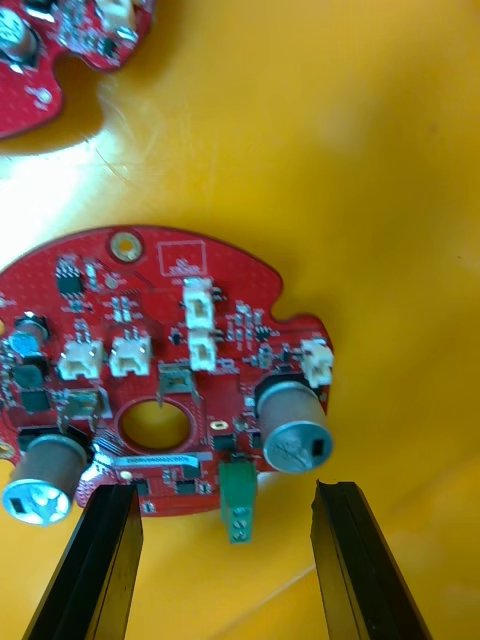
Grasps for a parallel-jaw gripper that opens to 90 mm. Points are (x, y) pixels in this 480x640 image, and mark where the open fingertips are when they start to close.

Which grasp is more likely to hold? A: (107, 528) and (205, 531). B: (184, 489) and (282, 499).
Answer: B

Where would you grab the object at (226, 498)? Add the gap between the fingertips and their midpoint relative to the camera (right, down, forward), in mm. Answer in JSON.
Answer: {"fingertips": [[179, 486], [287, 495]], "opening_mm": 31, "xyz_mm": [1, 51, 111]}

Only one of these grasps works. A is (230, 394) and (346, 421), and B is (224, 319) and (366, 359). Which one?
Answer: A

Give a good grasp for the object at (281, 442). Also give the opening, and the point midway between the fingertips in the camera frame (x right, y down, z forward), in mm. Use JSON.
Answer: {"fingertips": [[211, 394], [367, 393]], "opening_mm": 38, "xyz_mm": [14, 20, 95]}

